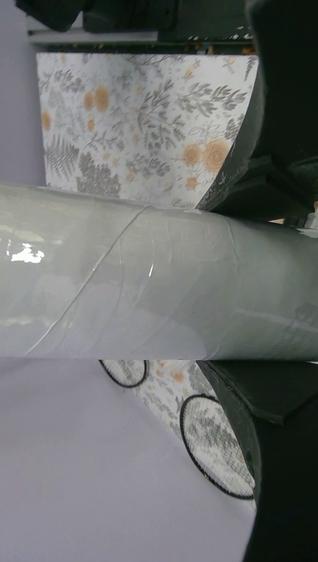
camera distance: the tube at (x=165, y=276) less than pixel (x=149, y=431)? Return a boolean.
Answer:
true
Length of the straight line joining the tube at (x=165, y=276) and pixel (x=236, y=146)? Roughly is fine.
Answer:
2 inches
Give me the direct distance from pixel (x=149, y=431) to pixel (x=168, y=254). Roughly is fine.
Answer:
27 inches
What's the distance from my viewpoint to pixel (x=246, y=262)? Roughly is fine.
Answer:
4 inches
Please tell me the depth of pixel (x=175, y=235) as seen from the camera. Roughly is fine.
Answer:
4 inches
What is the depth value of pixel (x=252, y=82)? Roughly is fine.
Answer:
12 inches
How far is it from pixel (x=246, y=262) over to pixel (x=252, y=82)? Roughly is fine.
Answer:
13 inches
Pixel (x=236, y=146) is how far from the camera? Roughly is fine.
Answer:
3 inches
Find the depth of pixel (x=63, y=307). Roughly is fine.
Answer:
3 inches
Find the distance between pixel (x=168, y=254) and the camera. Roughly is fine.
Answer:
3 inches
